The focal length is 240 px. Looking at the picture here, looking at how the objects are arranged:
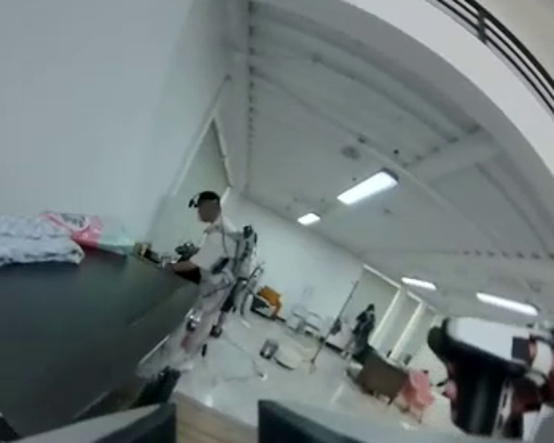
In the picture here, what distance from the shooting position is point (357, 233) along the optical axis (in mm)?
4960

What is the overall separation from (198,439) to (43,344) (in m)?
1.36

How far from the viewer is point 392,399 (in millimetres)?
3616

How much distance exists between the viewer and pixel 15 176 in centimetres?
49.2

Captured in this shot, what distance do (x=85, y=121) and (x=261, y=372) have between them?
9.271ft

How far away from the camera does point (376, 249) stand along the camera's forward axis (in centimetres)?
505.8

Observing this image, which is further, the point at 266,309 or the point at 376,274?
the point at 376,274

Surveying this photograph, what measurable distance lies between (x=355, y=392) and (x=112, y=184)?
4.33 m

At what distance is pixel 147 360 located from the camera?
0.658 feet

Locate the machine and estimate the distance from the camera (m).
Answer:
[7,329], 0.107 m

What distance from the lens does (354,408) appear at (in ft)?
8.96

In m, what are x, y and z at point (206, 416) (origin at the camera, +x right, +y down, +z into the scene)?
(-0.399, 1.257, 1.166)

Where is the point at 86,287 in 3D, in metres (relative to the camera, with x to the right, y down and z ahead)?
(-0.274, 0.085, 0.267)

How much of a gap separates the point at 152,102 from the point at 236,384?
2333 mm

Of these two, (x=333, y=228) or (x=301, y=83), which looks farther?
(x=333, y=228)

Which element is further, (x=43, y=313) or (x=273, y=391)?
(x=273, y=391)

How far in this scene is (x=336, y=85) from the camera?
77.24 inches

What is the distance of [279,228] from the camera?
488.9 cm
